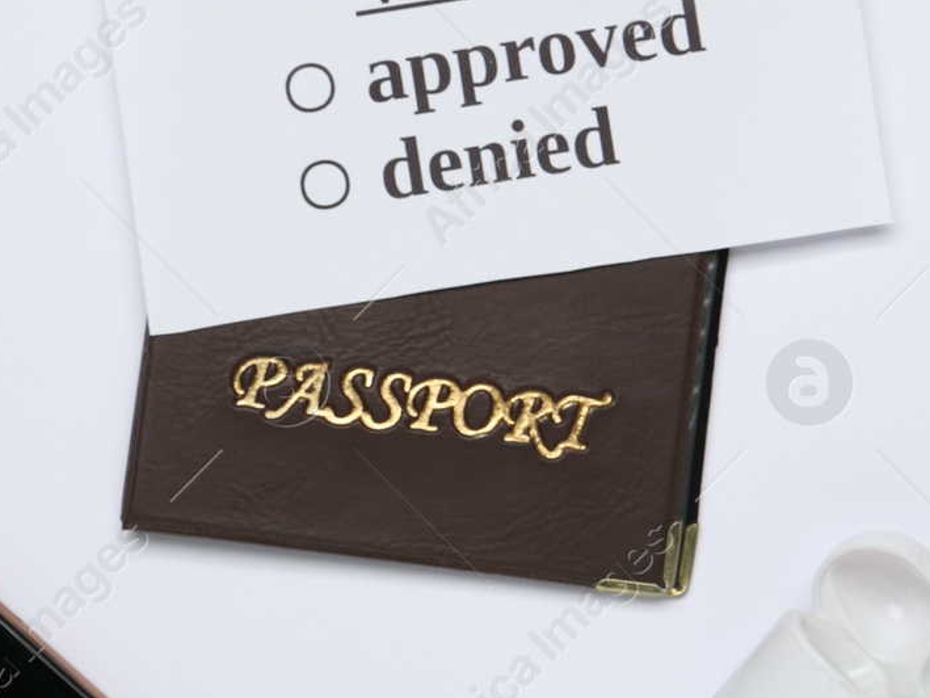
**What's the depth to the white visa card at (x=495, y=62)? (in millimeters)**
304 mm

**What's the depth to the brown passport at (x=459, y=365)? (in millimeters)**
302 mm

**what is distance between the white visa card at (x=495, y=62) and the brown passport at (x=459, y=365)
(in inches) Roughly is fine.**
2 in

